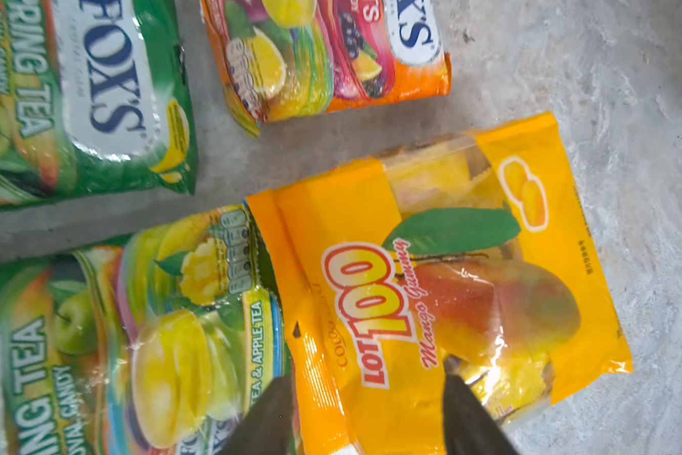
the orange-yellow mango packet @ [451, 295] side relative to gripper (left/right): right
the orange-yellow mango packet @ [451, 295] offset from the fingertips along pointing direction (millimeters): 48
